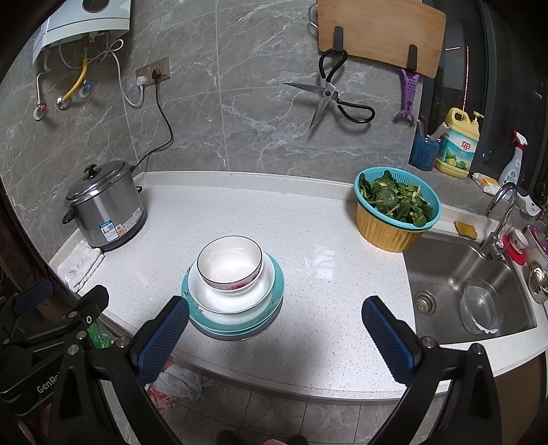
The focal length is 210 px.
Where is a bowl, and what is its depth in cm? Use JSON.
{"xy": [229, 263], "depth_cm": 40.6}
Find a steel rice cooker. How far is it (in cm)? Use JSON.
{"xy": [103, 203], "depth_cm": 45.1}
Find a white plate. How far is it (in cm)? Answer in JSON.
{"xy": [212, 300], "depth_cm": 37.9}
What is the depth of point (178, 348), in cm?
34.4
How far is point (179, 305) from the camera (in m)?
0.09
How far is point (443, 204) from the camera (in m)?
0.60
